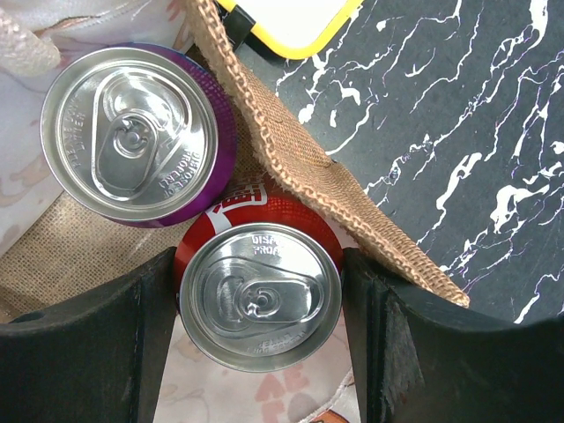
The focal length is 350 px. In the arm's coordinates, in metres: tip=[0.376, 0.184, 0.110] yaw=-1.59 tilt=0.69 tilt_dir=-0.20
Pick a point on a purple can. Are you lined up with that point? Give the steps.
Purple can: at (139, 131)
Going straight down, the gripper lands at: (263, 253)
Gap right in the image ≈ -0.043 m
Gap up in the image ≈ 0.050 m
Image right, in the arm's axes = (cos(yaw), sin(yaw)) = (cos(-1.59), sin(-1.59)) = (-0.019, -1.000)
Image up, in the arm's axes = (-sin(yaw), cos(yaw)) = (1.000, -0.019)
Move = gap right * image right + gap up * image up = -0.043 * (-0.019, -1.000) + 0.050 * (1.000, -0.019) = (0.051, 0.042) m
Target = tip + move = (0.376, 0.184) + (0.051, 0.042) = (0.427, 0.226) m
Length of the move = sqrt(0.051^2 + 0.042^2) = 0.066 m
Lined up (within 0.02 m)? 0.066 >= 0.02, so no
